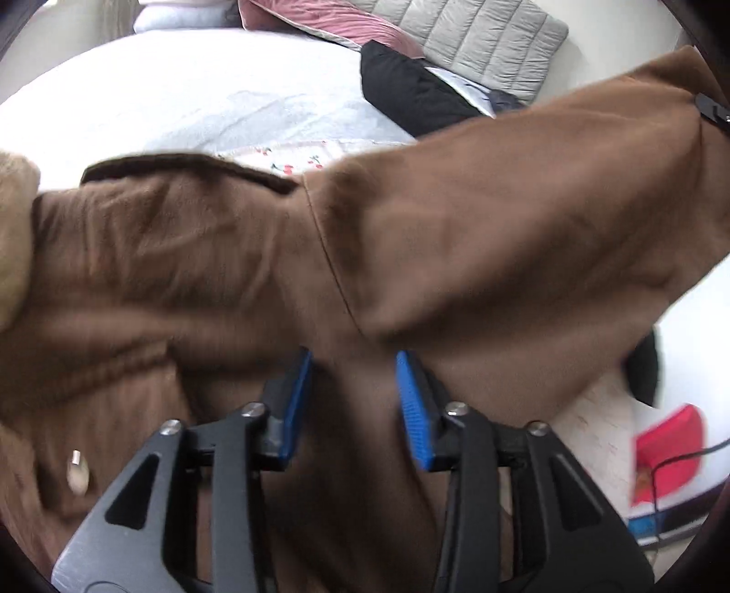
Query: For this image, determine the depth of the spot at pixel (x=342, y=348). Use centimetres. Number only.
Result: 11.7
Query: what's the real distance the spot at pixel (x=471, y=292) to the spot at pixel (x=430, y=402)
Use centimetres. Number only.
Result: 5.2
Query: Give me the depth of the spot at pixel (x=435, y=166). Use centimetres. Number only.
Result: 12.3
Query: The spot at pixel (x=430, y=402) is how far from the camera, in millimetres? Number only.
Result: 81
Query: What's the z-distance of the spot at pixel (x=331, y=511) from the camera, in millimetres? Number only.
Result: 82
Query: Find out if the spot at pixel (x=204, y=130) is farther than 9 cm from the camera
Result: yes
